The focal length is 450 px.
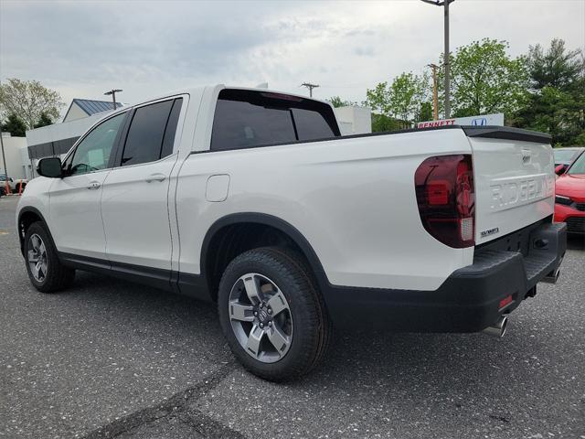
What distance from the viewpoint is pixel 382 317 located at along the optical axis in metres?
2.23

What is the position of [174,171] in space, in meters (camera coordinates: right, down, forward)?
(-0.82, -0.33, 3.11)

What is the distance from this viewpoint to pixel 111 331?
11.8 ft

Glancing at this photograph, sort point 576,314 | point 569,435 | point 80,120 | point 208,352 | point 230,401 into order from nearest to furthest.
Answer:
point 569,435 < point 230,401 < point 208,352 < point 576,314 < point 80,120

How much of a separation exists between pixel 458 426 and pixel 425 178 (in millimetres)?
1232

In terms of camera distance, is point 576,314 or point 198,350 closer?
point 198,350

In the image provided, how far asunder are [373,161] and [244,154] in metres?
0.89

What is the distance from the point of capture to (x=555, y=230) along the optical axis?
9.99 feet

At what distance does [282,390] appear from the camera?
8.48 feet

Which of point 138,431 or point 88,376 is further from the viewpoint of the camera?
point 88,376

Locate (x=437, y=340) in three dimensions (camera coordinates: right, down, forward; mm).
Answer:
(1049, 877, 3262)

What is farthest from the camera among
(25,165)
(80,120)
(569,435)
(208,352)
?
(25,165)

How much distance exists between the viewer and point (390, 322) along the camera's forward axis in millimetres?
2219

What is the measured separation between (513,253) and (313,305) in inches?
41.3

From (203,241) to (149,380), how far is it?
0.90m

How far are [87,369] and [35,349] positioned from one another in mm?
654

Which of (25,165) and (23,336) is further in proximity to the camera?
(25,165)

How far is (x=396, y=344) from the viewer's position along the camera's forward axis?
3229mm

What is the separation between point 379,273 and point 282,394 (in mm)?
942

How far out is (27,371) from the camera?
2908 millimetres

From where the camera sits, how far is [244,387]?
263cm

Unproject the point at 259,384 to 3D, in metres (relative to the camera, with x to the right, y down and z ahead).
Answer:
(-0.20, 0.97, 2.66)

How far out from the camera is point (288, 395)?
8.32ft
